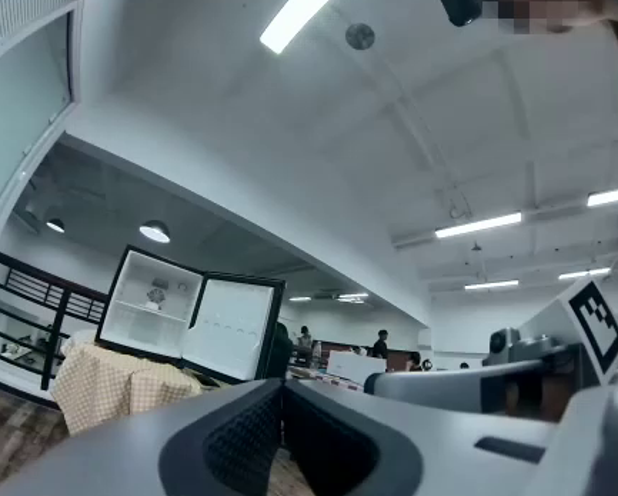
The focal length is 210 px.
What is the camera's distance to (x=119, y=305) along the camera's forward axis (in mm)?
814

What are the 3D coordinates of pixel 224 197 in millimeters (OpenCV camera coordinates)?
(-821, -514, 2033)

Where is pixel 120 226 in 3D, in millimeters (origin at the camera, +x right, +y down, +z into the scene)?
(-3221, -477, 2920)

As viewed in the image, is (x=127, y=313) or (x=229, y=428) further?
(x=127, y=313)

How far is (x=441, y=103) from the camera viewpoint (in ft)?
6.068

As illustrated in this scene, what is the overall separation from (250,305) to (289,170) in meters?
2.149

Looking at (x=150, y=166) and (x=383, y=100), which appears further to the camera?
(x=383, y=100)

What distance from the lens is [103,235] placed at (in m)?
2.719

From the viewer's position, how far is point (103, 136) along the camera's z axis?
4.301 feet

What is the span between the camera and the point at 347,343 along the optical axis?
176.03 inches

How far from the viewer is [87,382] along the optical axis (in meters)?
0.433

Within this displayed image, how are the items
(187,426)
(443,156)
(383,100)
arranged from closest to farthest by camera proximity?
(187,426), (383,100), (443,156)

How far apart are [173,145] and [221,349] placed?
6.451 ft

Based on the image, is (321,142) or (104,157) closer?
(104,157)

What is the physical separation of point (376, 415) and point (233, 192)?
2.281 m

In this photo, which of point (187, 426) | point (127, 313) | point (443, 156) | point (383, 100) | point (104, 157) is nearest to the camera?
point (187, 426)

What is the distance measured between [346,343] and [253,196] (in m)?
3.735

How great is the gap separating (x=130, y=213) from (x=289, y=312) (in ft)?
11.984

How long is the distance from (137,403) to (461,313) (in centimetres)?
606.0

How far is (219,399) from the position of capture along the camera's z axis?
2.79 inches

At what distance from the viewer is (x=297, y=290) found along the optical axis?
4.712m

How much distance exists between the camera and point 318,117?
2.263 metres

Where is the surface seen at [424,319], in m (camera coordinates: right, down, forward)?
(2.804, 1.624, 4.789)
